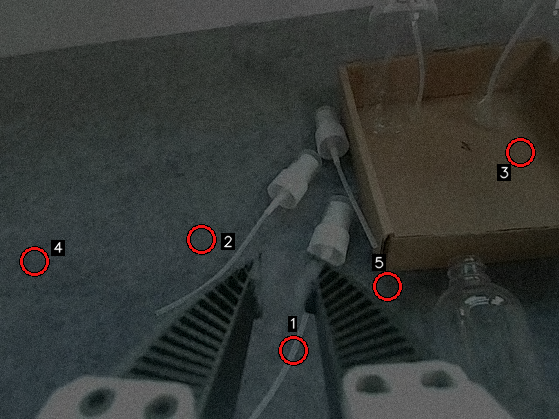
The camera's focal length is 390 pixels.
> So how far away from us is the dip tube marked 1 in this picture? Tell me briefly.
Maybe 21.6 cm.
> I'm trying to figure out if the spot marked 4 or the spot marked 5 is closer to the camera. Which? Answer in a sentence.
The spot marked 5 is the nearer one.
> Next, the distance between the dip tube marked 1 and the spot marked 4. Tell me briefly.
Best guess: 18.5 cm.
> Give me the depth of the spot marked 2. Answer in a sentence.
It's roughly 26.5 cm from the lens.
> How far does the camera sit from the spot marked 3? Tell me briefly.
Roughly 27.8 cm from the viewpoint.
